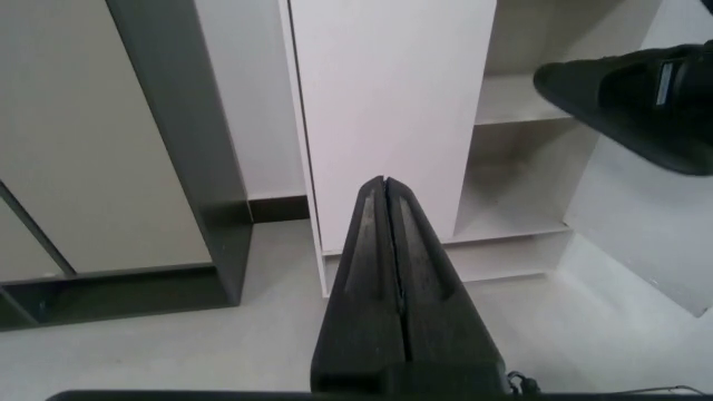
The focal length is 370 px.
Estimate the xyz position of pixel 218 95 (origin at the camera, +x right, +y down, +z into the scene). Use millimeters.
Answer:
(-251, -205, 670)

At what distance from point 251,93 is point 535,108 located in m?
0.49

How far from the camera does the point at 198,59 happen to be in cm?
58.7

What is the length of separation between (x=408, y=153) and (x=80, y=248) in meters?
0.51

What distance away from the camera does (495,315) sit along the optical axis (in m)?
0.65

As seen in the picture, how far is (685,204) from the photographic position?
0.43 meters

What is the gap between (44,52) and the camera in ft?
1.25

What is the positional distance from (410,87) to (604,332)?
0.55 meters

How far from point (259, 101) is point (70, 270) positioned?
16.45 inches

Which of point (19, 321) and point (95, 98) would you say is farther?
point (19, 321)

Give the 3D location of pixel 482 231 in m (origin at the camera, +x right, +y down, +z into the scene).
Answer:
(0.220, 0.042, 0.626)

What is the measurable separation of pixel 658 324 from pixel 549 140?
1.223 ft

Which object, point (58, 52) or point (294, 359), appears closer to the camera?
point (58, 52)

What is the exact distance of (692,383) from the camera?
1.846 ft

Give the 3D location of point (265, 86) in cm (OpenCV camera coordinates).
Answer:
(-16.5, -22.2, 67.1)

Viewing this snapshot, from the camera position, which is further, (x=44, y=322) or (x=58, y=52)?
(x=44, y=322)

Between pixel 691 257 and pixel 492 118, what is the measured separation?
0.30 meters

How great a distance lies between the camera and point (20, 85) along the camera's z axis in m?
0.40

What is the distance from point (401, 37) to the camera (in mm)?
398

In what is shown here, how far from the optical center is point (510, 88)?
0.61 metres

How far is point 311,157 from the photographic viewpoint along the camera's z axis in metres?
0.49
